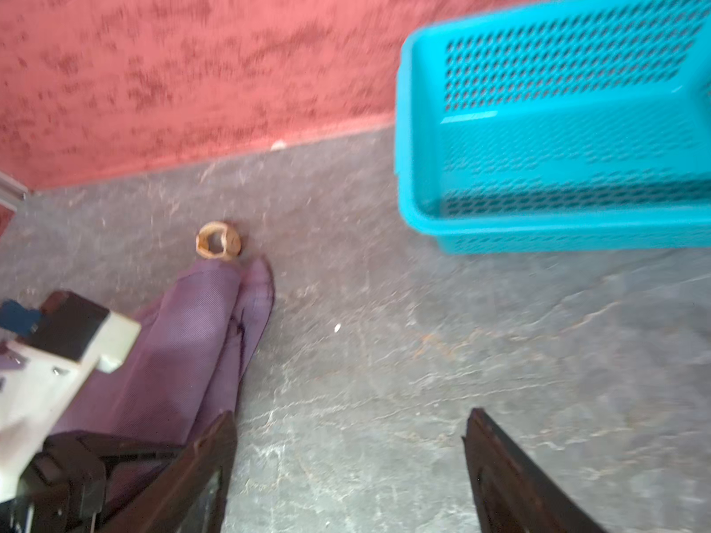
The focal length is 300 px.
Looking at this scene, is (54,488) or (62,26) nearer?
(54,488)

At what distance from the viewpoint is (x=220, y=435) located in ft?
0.29

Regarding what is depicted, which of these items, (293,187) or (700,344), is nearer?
(700,344)

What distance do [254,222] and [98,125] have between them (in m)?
0.32

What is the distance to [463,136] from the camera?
15.53 inches

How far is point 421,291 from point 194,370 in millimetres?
251

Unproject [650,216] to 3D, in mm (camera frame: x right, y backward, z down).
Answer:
(194, -202, -31)

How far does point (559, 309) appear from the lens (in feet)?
0.96

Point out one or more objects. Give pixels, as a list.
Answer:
- small tape ring (218, 240)
- teal basket (572, 231)
- trousers (183, 350)

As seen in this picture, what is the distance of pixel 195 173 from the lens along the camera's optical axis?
48.9cm

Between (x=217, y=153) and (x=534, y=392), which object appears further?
(x=217, y=153)

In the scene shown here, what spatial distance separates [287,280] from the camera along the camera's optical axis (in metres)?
0.37

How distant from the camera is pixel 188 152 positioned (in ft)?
1.69

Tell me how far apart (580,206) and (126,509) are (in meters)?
0.40

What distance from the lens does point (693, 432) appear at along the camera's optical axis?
0.783 feet

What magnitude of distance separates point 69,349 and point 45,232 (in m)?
0.54

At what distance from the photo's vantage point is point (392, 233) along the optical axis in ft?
1.19

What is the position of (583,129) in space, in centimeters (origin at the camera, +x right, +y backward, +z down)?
(27.1, -36.2, -15.4)
